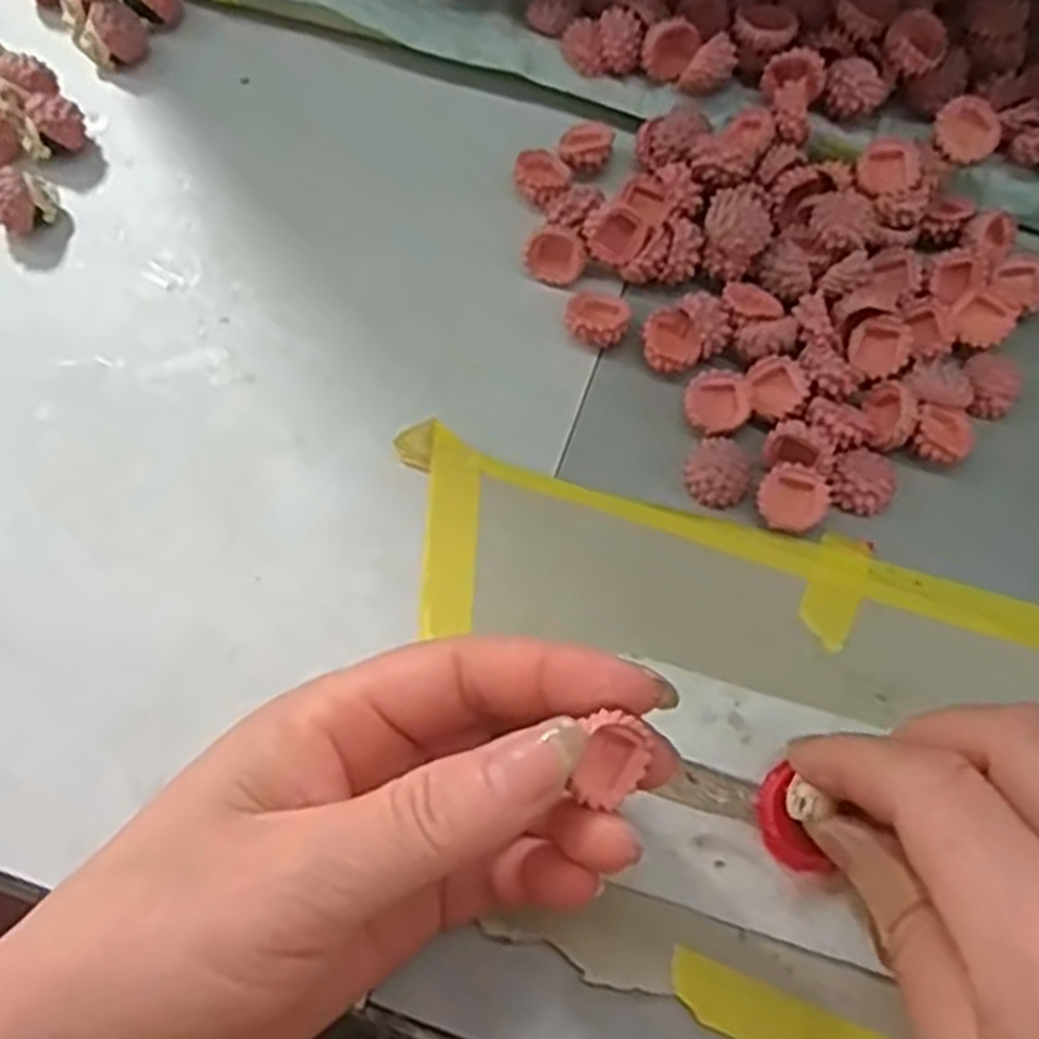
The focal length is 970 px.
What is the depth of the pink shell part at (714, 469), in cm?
28.6
